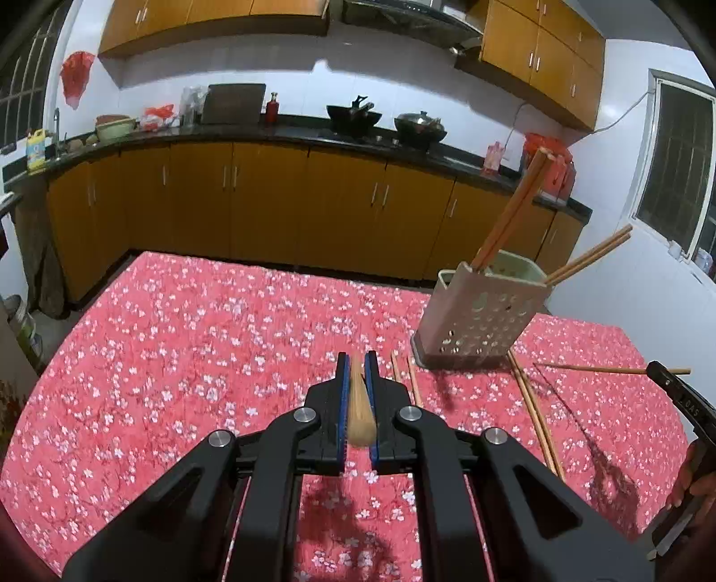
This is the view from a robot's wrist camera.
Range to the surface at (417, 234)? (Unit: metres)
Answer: 1.471 metres
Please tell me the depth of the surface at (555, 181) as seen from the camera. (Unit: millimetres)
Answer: 1479 millimetres
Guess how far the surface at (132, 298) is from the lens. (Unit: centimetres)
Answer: 29.3 centimetres
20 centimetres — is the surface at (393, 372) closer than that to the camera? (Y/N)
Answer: N
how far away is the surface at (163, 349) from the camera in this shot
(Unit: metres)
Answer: 0.249 metres
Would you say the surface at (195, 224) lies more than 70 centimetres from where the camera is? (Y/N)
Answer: Y
